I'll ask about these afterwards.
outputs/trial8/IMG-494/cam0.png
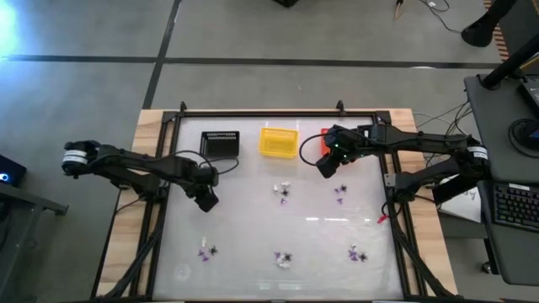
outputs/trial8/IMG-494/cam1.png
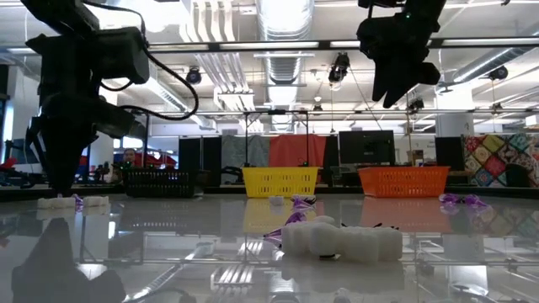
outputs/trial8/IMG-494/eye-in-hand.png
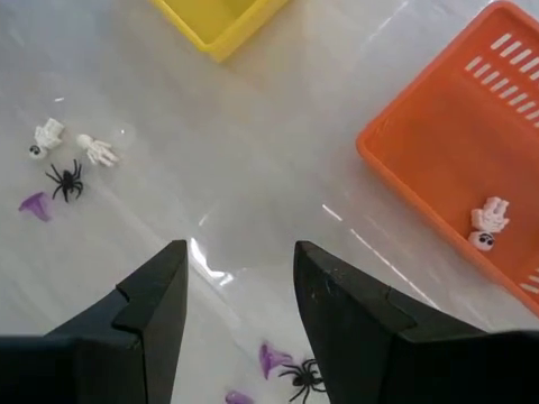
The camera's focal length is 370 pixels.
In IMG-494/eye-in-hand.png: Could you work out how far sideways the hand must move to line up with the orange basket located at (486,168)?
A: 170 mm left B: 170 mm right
B
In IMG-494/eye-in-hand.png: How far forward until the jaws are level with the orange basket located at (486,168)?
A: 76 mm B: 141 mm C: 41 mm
B
